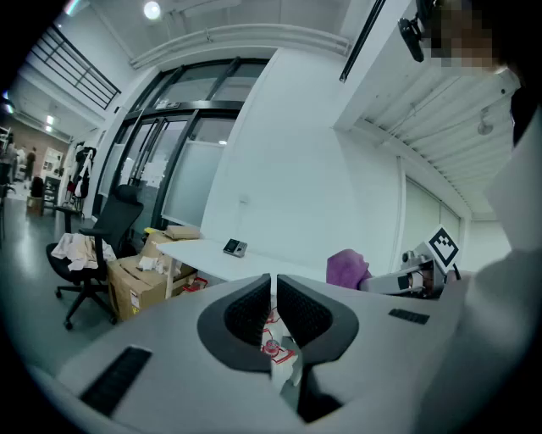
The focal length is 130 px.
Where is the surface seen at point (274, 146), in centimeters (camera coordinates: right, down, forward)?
(4.1, -77.1, 129.9)

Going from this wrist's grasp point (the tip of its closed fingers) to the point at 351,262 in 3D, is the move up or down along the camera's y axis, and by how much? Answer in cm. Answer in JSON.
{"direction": "down", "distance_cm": 2.1}

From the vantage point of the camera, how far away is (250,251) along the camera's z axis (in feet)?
3.993

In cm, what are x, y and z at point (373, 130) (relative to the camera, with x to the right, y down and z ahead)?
(134.5, -112.0, 121.7)

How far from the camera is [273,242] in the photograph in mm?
1225

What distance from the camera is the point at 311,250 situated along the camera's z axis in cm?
122.4

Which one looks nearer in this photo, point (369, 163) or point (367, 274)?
point (367, 274)

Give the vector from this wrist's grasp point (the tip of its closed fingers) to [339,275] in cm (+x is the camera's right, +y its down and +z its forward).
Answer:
(10.0, 4.1, 6.9)

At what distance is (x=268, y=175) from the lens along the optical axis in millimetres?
1275

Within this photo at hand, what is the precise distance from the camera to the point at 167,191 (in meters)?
1.565

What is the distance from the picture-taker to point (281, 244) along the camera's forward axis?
4.016 feet

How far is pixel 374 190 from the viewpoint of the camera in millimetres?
1296

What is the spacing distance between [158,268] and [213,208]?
2.383ft

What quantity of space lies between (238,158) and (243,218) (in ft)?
2.106

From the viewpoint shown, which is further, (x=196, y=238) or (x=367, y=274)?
(x=196, y=238)

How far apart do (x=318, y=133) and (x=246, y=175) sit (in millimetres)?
996

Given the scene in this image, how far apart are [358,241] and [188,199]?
7.228 ft

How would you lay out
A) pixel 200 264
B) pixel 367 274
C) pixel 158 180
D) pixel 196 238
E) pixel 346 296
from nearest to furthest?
pixel 346 296 → pixel 367 274 → pixel 200 264 → pixel 196 238 → pixel 158 180

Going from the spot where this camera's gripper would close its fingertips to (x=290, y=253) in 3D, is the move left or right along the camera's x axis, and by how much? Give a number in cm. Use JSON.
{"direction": "right", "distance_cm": 17.8}

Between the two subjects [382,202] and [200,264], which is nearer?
[200,264]

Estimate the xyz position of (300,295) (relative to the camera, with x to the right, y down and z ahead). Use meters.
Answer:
(0.019, 0.052, 0.075)

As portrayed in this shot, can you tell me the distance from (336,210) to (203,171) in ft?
5.772

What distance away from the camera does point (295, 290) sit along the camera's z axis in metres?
0.080

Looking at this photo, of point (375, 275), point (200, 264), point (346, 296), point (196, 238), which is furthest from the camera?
point (375, 275)

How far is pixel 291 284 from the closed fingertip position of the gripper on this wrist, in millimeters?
25

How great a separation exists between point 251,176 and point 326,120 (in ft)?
4.025

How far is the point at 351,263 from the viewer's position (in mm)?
181
